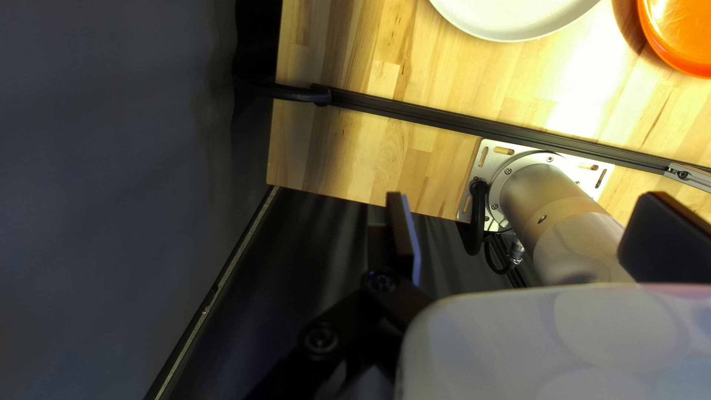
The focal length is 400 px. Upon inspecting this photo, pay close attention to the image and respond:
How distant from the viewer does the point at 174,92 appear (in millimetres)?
474

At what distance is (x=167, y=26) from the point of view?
43.0cm

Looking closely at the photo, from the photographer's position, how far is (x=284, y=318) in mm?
749

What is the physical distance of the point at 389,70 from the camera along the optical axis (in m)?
0.499

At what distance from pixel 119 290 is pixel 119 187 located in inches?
4.87

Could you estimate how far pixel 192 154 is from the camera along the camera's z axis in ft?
1.827

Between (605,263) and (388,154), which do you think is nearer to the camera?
(605,263)

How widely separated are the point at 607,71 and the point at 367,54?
0.295 meters

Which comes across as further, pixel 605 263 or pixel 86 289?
pixel 86 289

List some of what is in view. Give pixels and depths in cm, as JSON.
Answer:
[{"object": "black rail", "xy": [445, 118], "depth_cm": 51.9}]

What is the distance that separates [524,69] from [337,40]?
0.233m

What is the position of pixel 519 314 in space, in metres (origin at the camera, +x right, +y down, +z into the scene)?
(0.031, 0.020, 0.074)

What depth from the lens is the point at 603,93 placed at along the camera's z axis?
497 millimetres

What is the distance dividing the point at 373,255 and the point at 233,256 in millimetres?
771

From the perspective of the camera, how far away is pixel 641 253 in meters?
0.140

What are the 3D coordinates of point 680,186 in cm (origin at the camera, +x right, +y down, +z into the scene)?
(44.7, -3.2, 54.3)

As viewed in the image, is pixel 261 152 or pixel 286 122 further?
pixel 261 152

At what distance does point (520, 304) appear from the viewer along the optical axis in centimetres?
7.6
